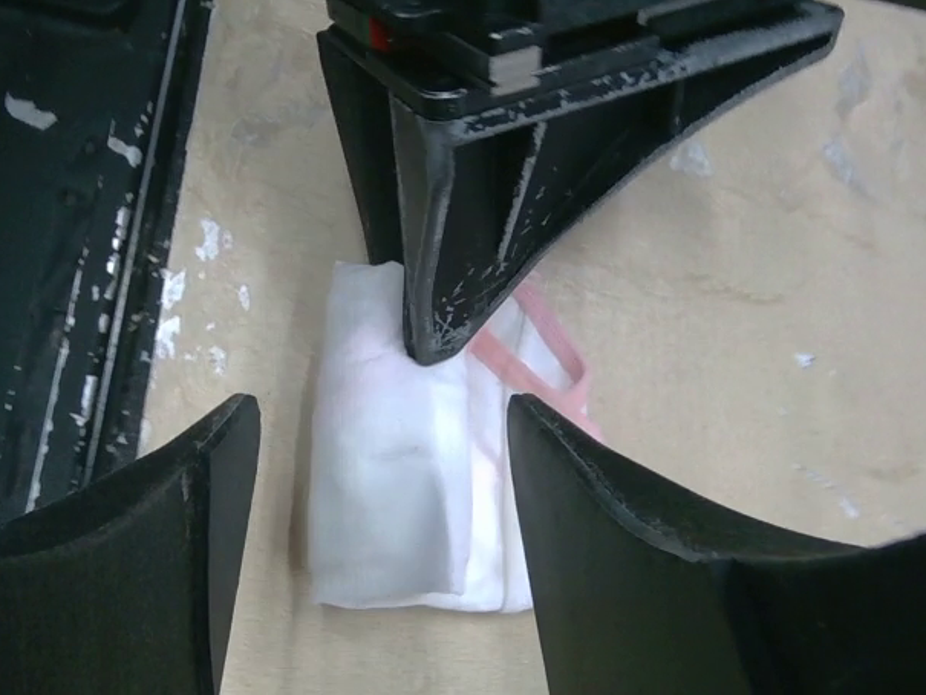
How big is the gap between the gripper tips and the white cloth near <412, 518> (cm)? Format: JSON
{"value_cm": 5.2}

